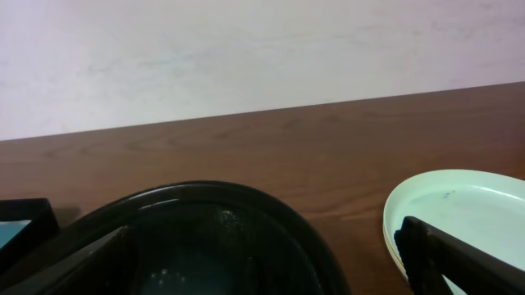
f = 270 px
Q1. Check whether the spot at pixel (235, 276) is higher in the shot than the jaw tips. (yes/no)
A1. No.

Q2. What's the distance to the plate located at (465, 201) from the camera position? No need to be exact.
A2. That's 0.29m.

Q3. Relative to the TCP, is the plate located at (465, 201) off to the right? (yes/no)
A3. Yes.

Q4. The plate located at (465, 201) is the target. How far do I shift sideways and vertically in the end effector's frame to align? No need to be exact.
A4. Move 0.23m to the right and 0.11m down.

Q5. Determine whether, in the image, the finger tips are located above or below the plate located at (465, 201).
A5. The finger tips appear below the plate located at (465, 201) in the image.

